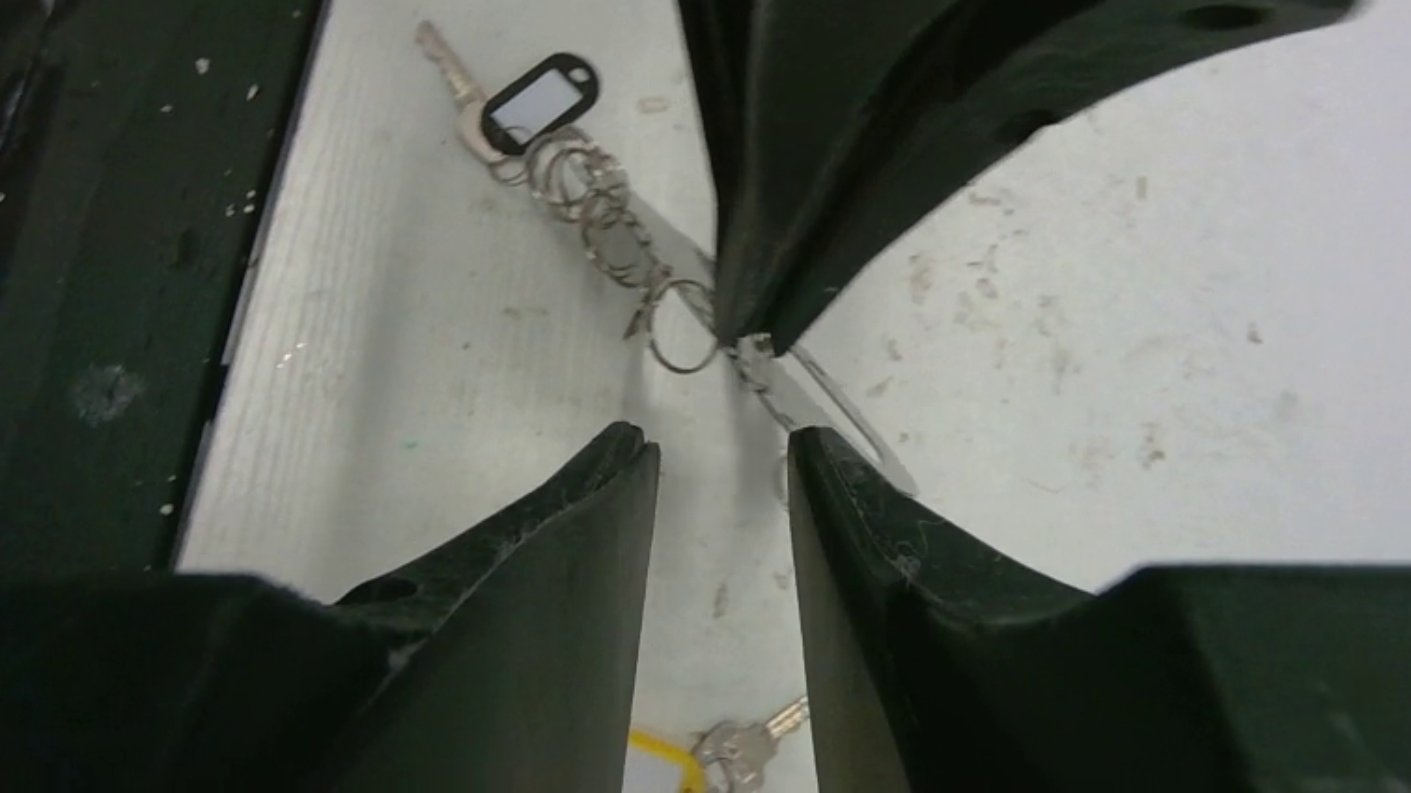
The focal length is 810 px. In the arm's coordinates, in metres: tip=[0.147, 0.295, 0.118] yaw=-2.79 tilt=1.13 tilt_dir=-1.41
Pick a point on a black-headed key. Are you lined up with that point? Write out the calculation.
Black-headed key: at (536, 99)
Going straight down, the gripper lands at: (586, 477)
Error right in the image ~ -0.023 m
Error up in the image ~ 0.128 m
Image right, in the arm's axes = (cos(yaw), sin(yaw)) = (cos(-2.79), sin(-2.79)) = (-0.939, -0.344)
Image up, in the arm's axes = (-sin(yaw), cos(yaw)) = (0.344, -0.939)
Move = error right * image right + error up * image up = -0.023 * (-0.939, -0.344) + 0.128 * (0.344, -0.939) = (0.066, -0.112) m
Target = tip + move = (0.147, 0.295) + (0.066, -0.112) = (0.213, 0.183) m
Length of the move = sqrt(0.066**2 + (-0.112)**2) = 0.130 m
Lined up (within 0.02 m)? 0.130 >= 0.02, so no
